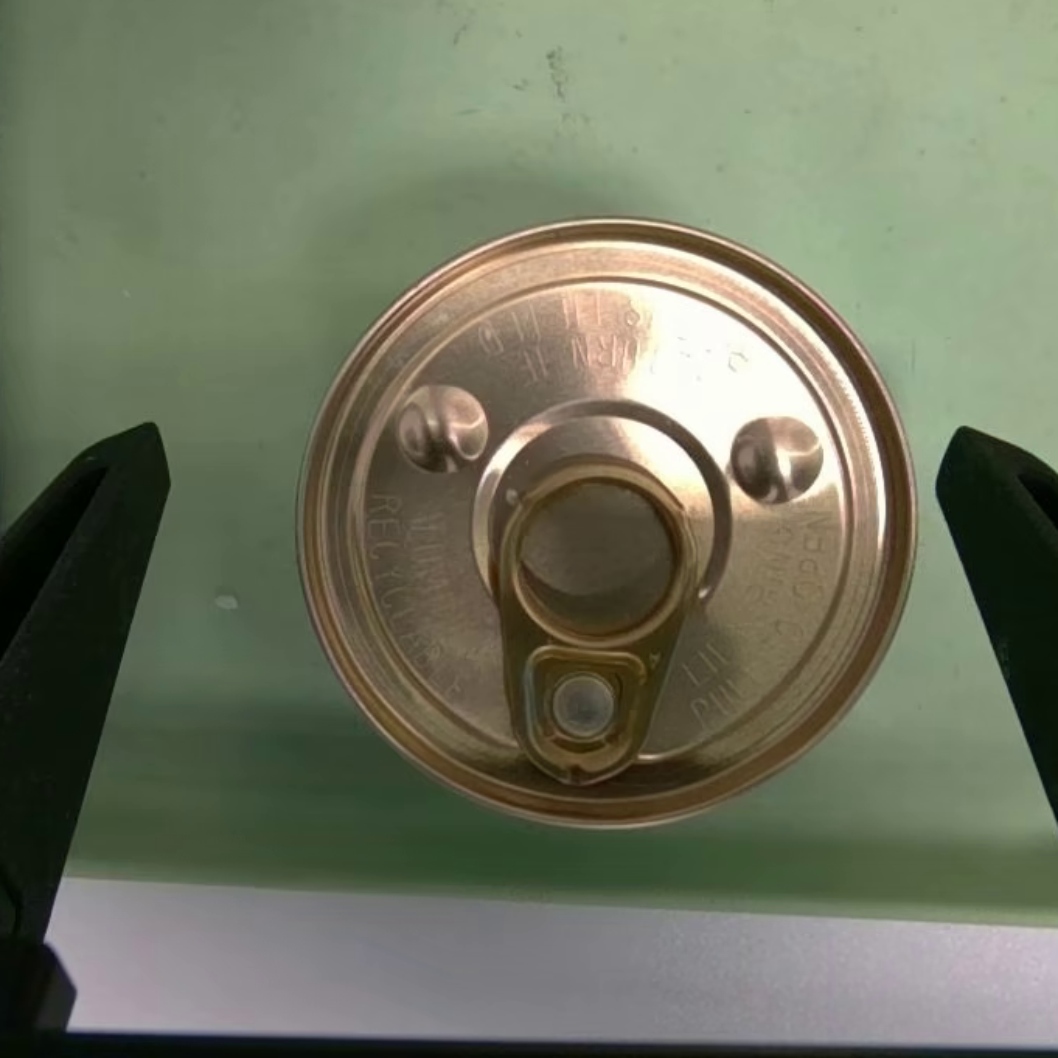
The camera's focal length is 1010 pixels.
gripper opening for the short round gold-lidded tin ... 6.7 cm
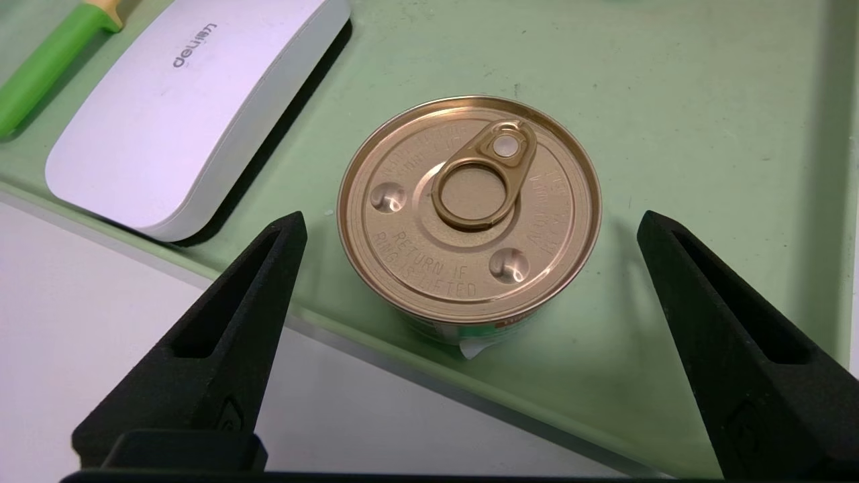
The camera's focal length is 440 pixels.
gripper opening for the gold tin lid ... 6.4 cm
